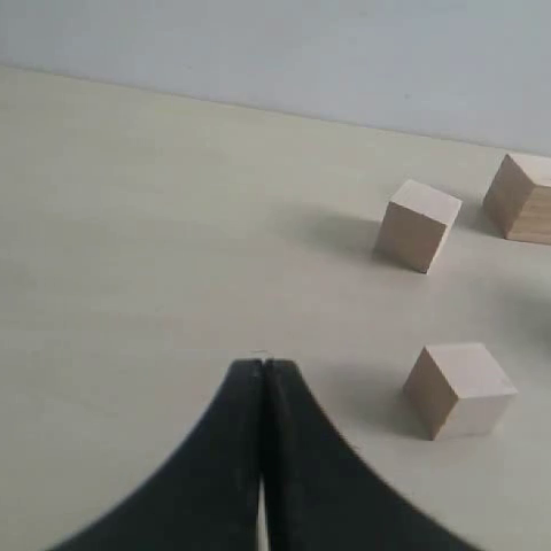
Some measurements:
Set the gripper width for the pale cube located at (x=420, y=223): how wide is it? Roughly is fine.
~0.05 m

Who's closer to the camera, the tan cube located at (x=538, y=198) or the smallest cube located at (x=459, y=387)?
the smallest cube

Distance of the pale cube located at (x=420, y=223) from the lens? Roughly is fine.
~0.44 m

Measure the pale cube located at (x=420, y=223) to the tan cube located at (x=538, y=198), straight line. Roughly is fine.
~0.14 m

